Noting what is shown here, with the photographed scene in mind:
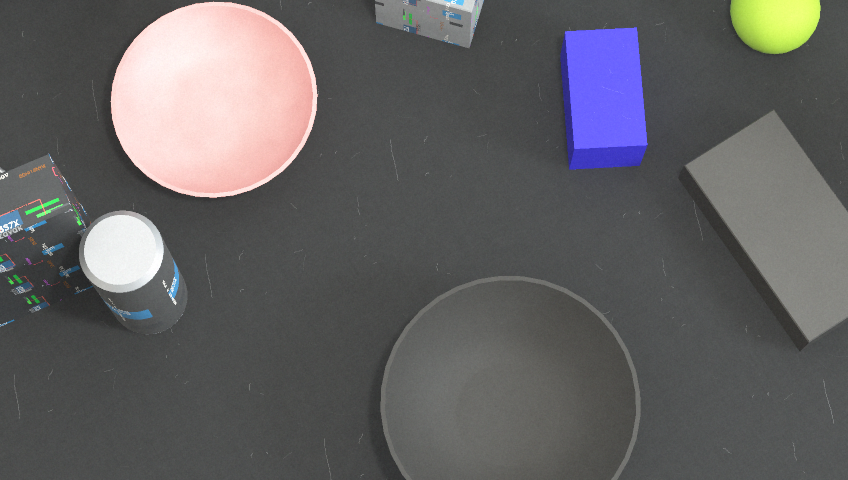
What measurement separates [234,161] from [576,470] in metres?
0.321

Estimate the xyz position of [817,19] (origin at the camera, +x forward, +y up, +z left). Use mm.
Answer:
(1330, 154, -275)

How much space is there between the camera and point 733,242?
1.305 metres

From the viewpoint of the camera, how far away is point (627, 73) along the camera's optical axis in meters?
1.309

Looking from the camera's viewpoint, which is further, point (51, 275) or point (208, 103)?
point (208, 103)

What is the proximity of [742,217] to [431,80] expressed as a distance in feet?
0.791

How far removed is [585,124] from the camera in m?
1.300

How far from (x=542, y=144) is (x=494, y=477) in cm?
23.9

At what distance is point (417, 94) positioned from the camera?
135.6 cm

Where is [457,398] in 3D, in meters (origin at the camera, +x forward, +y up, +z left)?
(1.296, -0.108, -0.023)

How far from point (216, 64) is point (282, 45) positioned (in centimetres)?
5.1

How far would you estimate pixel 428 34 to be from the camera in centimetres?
136.1

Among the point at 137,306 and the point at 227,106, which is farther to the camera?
the point at 227,106

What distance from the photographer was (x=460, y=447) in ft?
4.222

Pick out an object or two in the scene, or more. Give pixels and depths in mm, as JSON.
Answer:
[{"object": "can", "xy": [133, 271], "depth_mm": 1185}, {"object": "block", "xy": [603, 98], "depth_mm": 1304}]

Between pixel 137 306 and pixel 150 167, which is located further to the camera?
pixel 150 167

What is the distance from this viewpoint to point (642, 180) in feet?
4.395

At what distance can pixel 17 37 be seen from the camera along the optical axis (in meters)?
1.367
